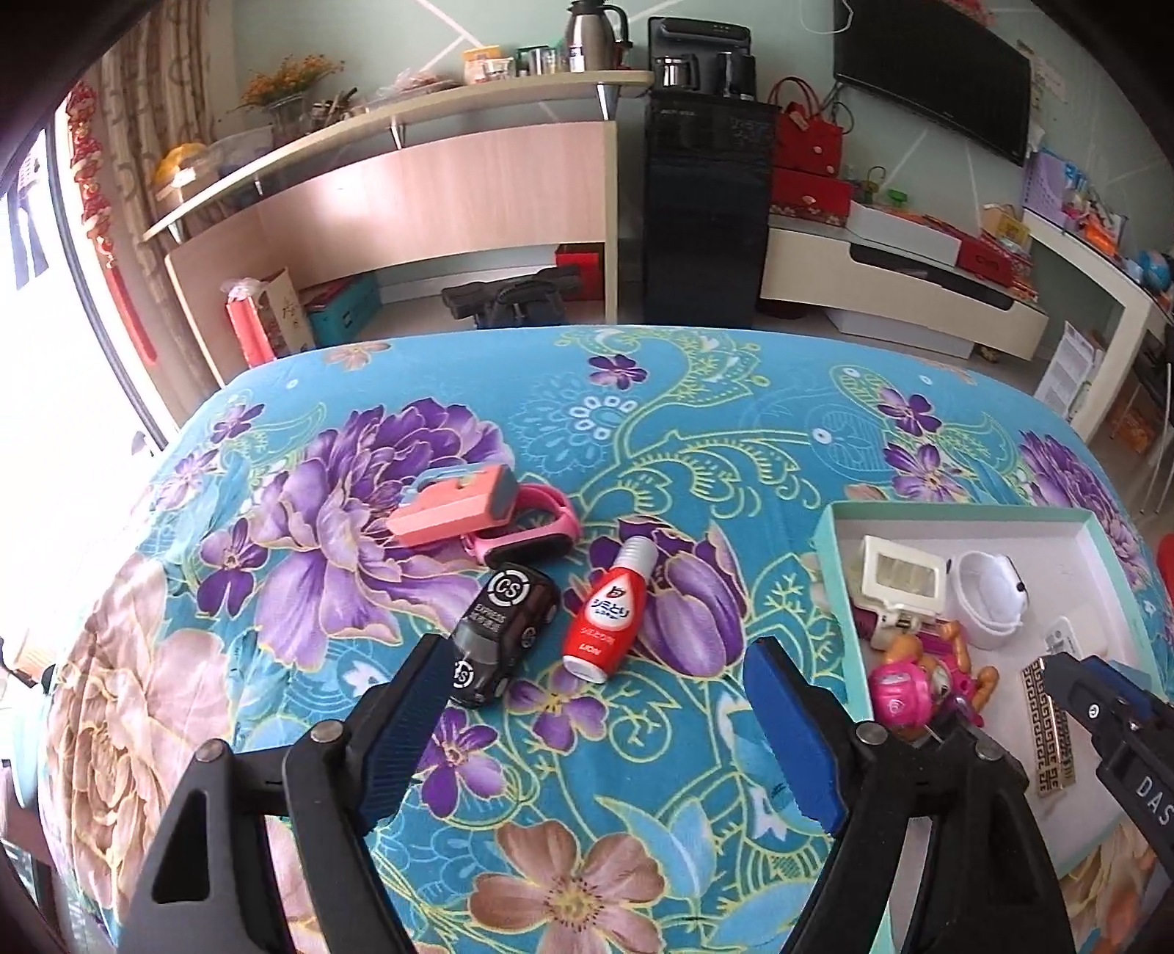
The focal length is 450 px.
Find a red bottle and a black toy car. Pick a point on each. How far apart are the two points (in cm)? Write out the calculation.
Red bottle: at (610, 617), depth ≈ 19.3 cm
Black toy car: at (500, 635), depth ≈ 17.8 cm
Offset across the image ≈ 4.6 cm
Depth offset = 19.3 - 17.8 = 1.5 cm
Total distance = √(offset across the image² + depth offset²) = √(4.6² + 1.5²) = 4.8 cm
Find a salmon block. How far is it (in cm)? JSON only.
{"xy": [456, 507], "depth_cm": 21.1}
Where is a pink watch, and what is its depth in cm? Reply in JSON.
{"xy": [533, 533], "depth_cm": 21.8}
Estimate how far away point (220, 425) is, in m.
0.325
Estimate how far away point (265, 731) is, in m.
0.163
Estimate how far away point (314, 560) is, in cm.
23.2
